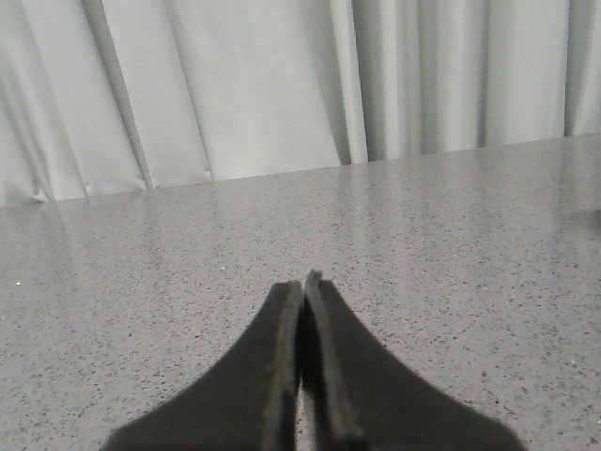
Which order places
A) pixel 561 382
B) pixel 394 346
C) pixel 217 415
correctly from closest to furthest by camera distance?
pixel 217 415
pixel 561 382
pixel 394 346

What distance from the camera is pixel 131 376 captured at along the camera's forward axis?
0.272 meters

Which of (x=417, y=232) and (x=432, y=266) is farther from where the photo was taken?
(x=417, y=232)

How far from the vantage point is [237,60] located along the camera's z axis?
649mm

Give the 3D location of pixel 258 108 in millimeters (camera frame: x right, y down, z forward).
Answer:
(-62, -139, 669)

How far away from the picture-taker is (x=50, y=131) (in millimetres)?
655

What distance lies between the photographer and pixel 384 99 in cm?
70.4

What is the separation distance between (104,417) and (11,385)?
0.079 m

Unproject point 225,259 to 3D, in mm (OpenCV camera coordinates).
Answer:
(-68, 50, 415)

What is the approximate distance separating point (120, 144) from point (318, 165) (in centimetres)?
29.0

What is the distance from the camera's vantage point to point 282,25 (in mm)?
629

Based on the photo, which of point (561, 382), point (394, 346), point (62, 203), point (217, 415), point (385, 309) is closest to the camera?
point (217, 415)

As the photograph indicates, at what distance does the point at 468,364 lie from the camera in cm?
25.0

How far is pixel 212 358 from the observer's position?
0.912ft

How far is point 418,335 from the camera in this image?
27.8 cm

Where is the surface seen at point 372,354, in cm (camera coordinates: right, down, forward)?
(1.3, 2.6, 8.2)

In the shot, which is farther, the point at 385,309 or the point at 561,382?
the point at 385,309

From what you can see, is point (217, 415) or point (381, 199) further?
point (381, 199)

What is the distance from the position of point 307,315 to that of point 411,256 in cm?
28.7

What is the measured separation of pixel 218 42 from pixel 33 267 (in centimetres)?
37.4

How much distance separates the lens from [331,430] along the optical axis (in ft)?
0.213

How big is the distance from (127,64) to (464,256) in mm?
500

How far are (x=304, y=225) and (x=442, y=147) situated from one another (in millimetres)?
354
